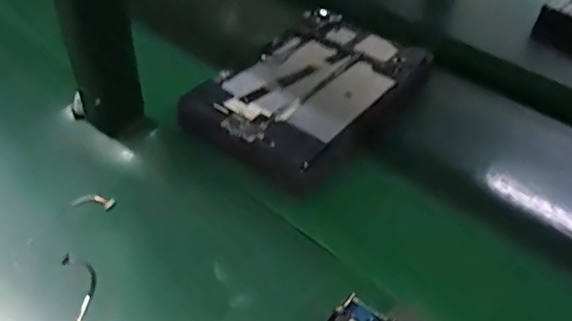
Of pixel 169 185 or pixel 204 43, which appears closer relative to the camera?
pixel 169 185

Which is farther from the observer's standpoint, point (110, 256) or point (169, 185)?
point (169, 185)

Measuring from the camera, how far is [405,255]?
0.486 metres

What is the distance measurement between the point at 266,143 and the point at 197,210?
0.086 m

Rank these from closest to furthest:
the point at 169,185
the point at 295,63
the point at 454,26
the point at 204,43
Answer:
the point at 169,185, the point at 295,63, the point at 454,26, the point at 204,43

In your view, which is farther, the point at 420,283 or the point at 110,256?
the point at 420,283

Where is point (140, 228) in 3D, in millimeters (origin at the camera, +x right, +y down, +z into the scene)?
(-116, 55, 419)

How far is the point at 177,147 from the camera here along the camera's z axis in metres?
0.467

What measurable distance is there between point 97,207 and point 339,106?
0.239 m

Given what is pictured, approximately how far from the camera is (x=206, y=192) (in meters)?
0.438

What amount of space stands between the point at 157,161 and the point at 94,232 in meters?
0.083

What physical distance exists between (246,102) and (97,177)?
0.155 m

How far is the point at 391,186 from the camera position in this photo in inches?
19.14

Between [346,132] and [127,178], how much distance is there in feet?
0.649

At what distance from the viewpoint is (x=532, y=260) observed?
0.481 m

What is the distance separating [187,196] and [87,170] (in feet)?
0.317

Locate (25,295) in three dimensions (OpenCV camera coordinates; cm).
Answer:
(-18.9, 9.8, 37.7)

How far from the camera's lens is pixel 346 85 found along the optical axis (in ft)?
1.767

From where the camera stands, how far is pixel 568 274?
1.547 feet

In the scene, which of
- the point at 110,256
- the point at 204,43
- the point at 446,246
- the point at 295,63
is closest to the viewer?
the point at 110,256

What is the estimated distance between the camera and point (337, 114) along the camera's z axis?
0.501 m

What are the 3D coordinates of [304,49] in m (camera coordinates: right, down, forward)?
(0.020, -0.121, 0.575)

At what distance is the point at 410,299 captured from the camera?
0.481 m
